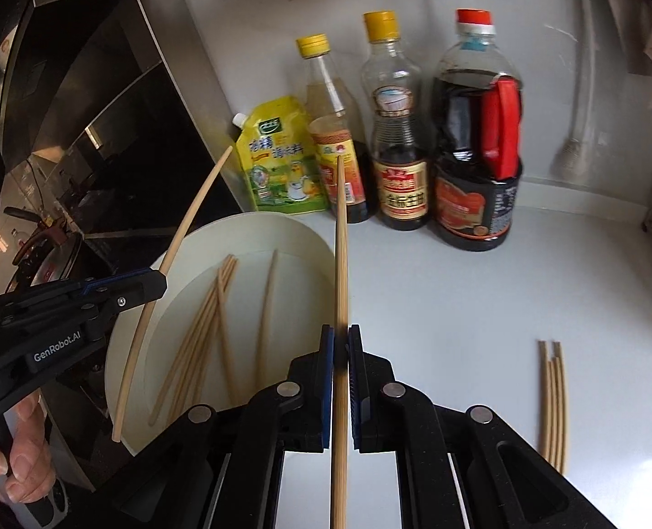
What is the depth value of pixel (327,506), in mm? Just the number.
170
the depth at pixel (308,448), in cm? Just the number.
6.6
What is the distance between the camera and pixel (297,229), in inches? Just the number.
11.5
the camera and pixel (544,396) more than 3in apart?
Yes
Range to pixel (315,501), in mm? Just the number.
175
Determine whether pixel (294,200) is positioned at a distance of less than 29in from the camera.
Yes
